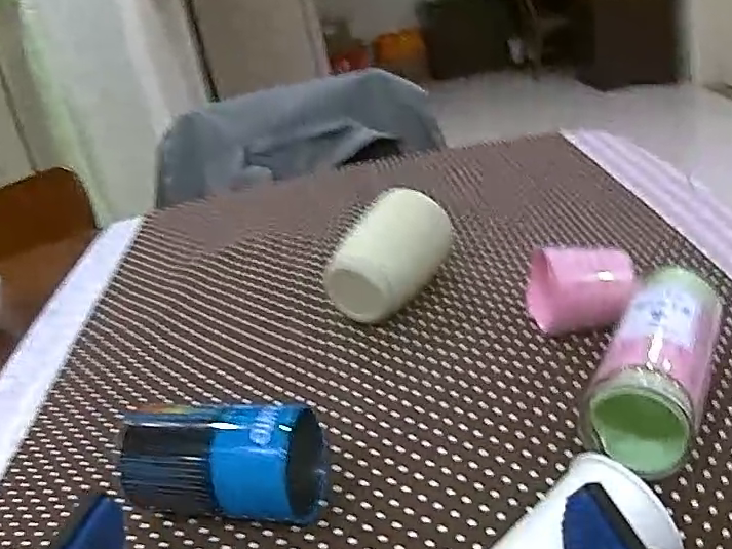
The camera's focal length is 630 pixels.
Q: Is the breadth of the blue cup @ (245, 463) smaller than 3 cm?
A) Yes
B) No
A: B)
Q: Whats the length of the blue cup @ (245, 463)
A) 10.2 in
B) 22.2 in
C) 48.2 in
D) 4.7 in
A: D)
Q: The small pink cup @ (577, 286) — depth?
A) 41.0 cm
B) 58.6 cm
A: A)
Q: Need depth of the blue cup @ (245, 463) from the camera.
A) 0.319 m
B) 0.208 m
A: A)
